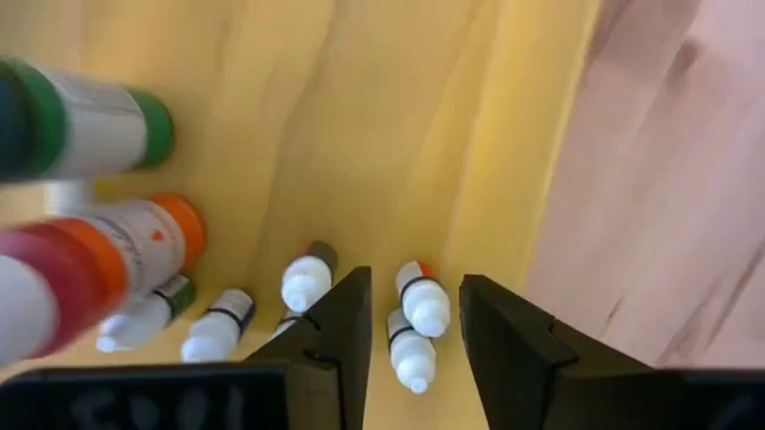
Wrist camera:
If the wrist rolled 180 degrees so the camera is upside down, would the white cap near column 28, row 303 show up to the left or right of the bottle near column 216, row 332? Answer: right
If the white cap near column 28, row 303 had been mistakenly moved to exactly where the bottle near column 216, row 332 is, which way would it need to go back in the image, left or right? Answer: left
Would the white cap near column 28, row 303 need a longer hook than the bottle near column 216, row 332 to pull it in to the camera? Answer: no
